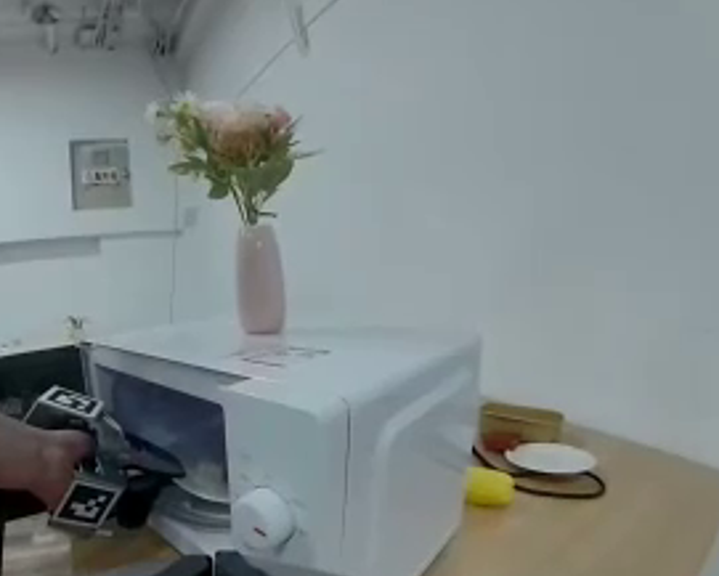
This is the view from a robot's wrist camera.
- what depth is pixel [460, 139] at
Reply in plain English.
- Pixel [460, 139] appears at a camera distance of 3.8 ft.
- Does the microwave at [346, 420] fall at a range of less than 1 ft from the camera? (yes/no)
- Yes
- Kindly provide the distance between the microwave at [346, 420] and pixel [460, 139]. Reply in plain English.
- The segment joining the microwave at [346, 420] and pixel [460, 139] has a length of 3.6 ft.
- Which sits further from the lens, pixel [213, 306] or pixel [409, 83]? Reply in plain English.
- Comparing how far pixel [409, 83] and pixel [213, 306] are from the camera, the farther is pixel [213, 306].
